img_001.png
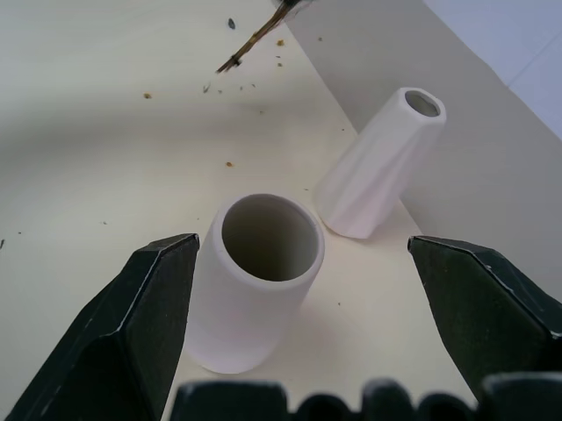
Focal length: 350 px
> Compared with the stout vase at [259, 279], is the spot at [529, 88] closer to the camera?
no
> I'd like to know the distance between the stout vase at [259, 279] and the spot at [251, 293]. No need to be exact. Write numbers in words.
nine millimetres
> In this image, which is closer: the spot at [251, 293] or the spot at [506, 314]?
the spot at [506, 314]
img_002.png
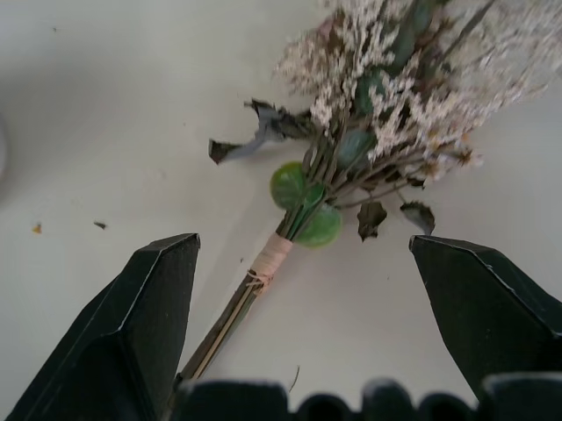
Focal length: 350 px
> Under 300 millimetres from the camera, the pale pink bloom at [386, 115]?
yes
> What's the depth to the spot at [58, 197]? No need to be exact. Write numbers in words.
one hundred ninety-eight millimetres
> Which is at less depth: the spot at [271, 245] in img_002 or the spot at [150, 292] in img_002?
the spot at [150, 292] in img_002
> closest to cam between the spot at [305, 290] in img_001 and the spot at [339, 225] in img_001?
the spot at [305, 290] in img_001
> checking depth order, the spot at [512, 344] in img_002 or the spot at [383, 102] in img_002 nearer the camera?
the spot at [512, 344] in img_002
